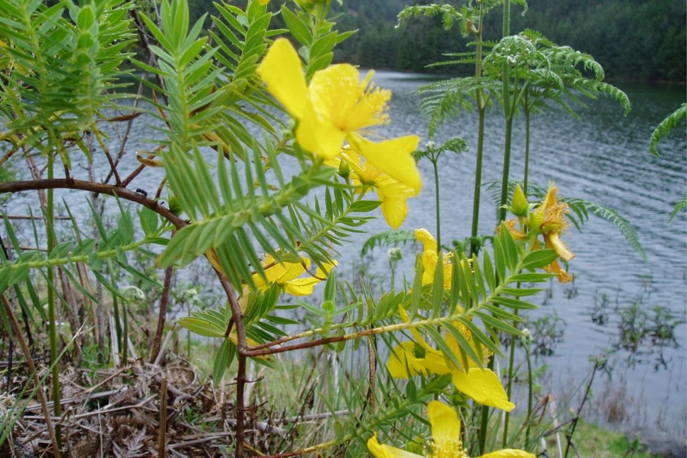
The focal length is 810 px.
the brown stem @ (241, 360)_width (metres) = 0.005
the plant stem @ (51, 296) distance from lens (metres) = 0.741
the brown stem @ (241, 360) vs the dried stick @ (161, 313) nearer = brown stem
